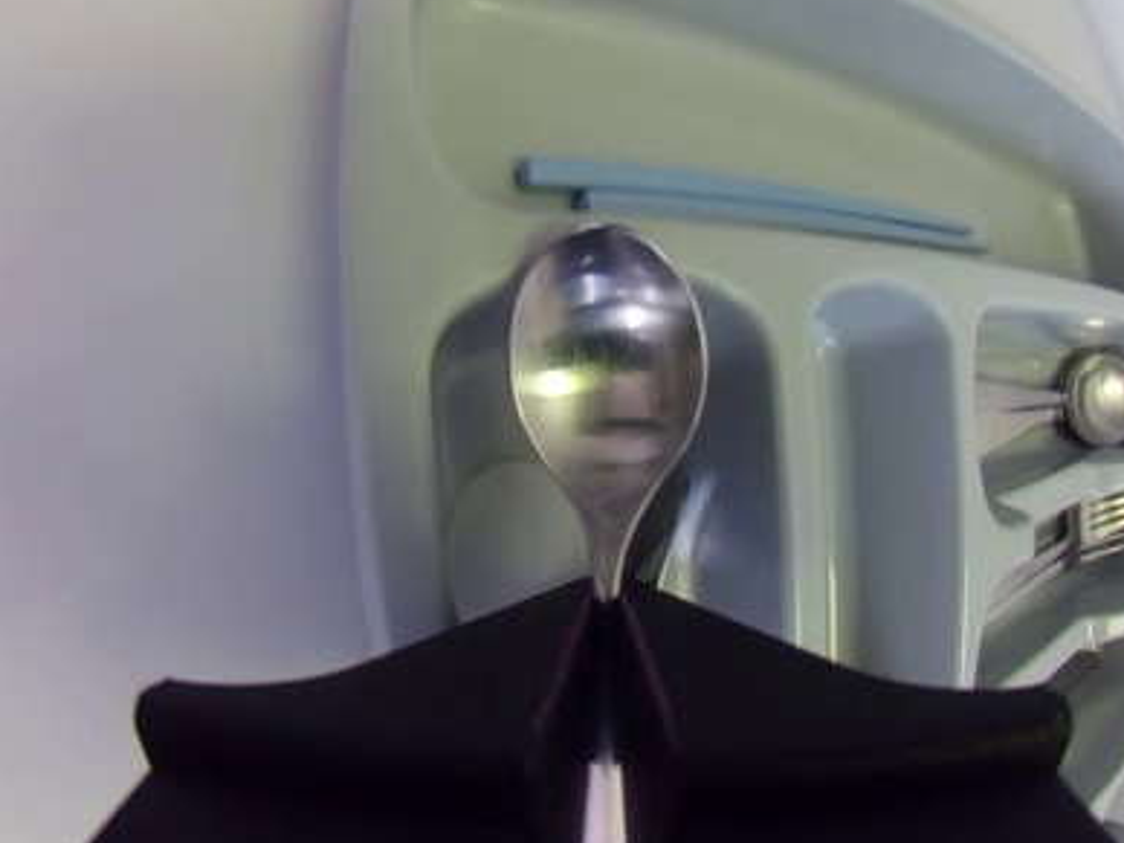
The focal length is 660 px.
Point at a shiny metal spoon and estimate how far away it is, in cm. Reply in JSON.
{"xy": [604, 311], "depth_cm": 9.4}
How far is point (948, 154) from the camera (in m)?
0.214
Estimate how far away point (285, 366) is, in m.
0.109
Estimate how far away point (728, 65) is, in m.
0.159
